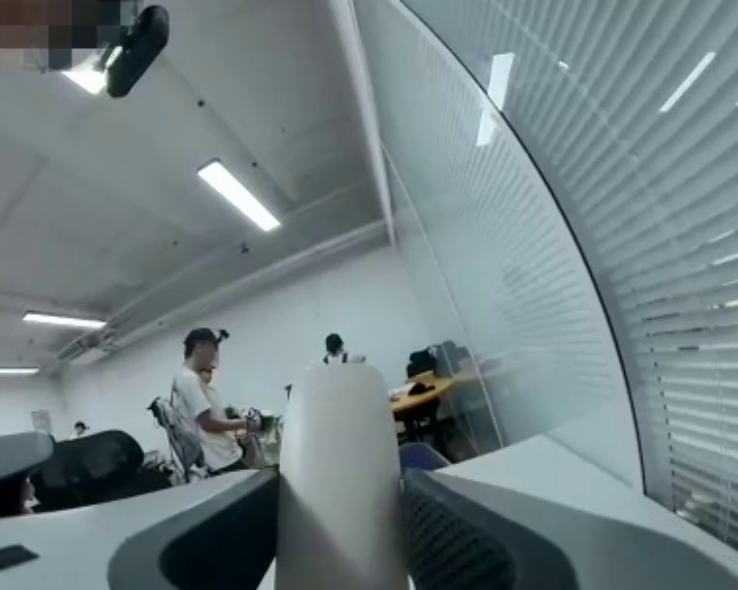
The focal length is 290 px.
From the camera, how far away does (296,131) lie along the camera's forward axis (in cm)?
288.0

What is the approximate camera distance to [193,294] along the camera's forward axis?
168.78 inches

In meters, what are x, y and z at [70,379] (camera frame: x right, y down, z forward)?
(-6.576, 1.696, 4.401)

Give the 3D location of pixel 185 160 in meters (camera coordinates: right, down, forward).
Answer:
(-1.896, -1.485, 2.653)

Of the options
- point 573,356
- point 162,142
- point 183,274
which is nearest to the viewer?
point 573,356

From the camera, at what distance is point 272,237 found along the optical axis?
170.94 inches

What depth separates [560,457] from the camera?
0.585 m

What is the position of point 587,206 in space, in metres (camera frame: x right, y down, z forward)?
(0.322, -0.136, 0.381)

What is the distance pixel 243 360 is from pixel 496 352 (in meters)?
4.067

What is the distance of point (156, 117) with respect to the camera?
205.4cm

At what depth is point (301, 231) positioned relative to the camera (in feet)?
14.192

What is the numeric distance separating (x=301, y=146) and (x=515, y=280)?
3.127 m

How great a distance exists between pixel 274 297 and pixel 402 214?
279.6cm

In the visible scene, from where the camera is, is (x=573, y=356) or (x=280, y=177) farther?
(x=280, y=177)

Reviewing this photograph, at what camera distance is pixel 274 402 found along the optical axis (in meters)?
4.110

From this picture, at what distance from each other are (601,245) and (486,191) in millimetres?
374

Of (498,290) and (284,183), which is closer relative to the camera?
(498,290)

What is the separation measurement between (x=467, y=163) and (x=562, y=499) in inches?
31.43

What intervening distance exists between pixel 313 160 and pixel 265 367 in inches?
119.04

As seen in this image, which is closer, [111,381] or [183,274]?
[183,274]

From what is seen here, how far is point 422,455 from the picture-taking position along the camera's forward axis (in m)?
0.907

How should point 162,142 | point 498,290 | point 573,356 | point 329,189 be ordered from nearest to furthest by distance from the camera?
point 573,356 → point 498,290 → point 162,142 → point 329,189

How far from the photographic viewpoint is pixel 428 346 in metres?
4.131
